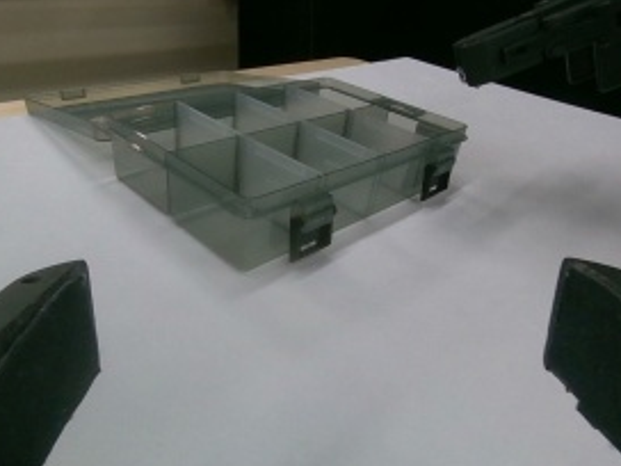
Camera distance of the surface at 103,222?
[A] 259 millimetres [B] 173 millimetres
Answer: A
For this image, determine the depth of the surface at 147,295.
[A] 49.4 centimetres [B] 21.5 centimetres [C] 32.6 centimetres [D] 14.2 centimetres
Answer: B
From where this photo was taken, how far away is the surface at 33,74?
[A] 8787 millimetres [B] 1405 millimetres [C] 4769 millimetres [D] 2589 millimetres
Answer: B
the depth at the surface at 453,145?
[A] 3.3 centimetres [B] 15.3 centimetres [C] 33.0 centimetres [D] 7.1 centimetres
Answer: C
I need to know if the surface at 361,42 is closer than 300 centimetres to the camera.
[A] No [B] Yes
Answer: B
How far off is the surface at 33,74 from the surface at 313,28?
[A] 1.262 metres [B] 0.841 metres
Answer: B
